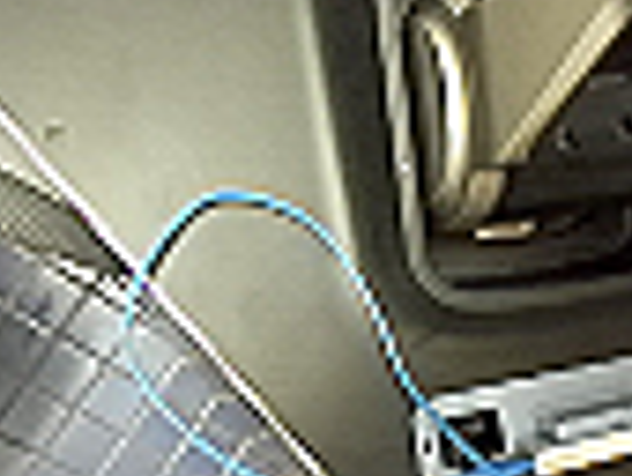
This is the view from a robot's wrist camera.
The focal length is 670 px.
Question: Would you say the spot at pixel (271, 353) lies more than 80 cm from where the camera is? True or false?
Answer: False.

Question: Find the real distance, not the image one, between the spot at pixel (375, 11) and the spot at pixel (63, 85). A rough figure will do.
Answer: About 17 cm, straight-line.

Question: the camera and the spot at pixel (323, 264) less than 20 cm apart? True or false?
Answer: False.

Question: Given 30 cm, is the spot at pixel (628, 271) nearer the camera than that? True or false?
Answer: False.

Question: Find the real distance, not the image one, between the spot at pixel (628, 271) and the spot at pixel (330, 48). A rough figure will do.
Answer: Somewhere around 23 cm.

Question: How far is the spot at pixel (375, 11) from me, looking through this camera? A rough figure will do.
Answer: It's roughly 38 cm from the lens.

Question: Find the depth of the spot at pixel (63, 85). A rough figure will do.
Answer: The spot at pixel (63, 85) sits about 38 cm away.

